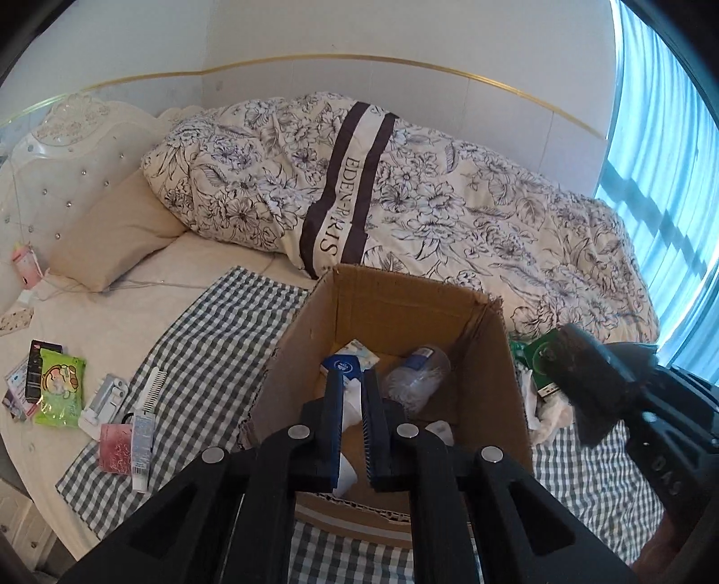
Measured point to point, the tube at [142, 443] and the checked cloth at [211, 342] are 19.9 cm apart.
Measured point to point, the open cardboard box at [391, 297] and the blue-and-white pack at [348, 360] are 10.9 cm apart.
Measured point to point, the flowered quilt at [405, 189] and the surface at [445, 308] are 42.2 cm apart.
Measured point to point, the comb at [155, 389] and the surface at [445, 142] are 89.2 cm apart.
